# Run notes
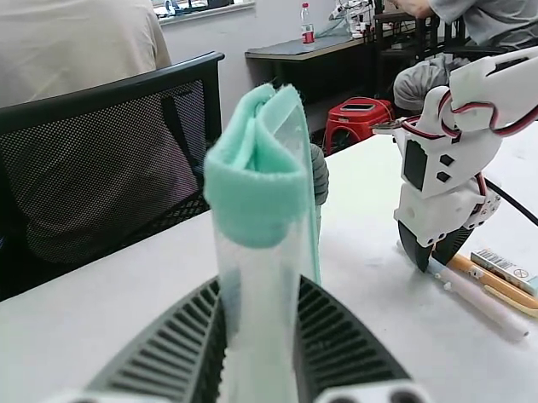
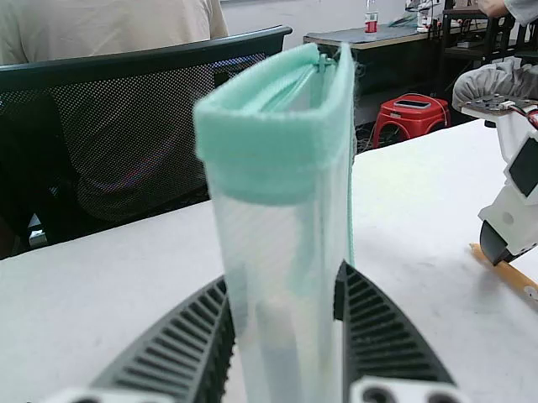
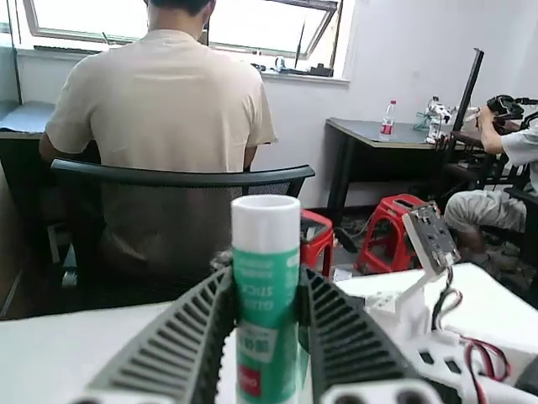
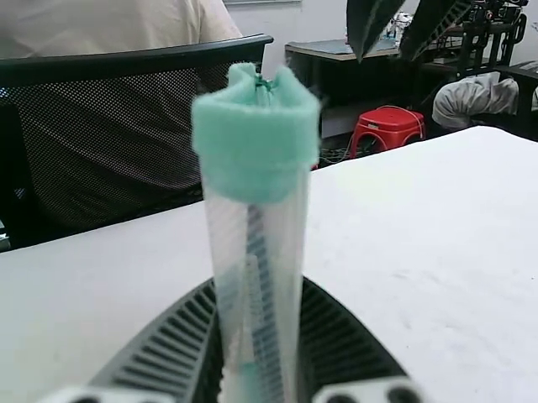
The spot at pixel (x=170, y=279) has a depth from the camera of 34.5 cm.
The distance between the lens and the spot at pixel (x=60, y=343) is 30.0 cm.
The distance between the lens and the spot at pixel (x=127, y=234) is 42.1 cm.
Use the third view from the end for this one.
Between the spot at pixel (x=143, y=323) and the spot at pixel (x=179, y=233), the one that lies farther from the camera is the spot at pixel (x=179, y=233).
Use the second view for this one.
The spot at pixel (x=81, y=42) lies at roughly 66.6 cm from the camera.
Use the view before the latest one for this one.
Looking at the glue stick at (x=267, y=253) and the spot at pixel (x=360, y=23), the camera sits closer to the glue stick at (x=267, y=253).
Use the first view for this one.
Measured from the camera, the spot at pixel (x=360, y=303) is 34.8 cm away.
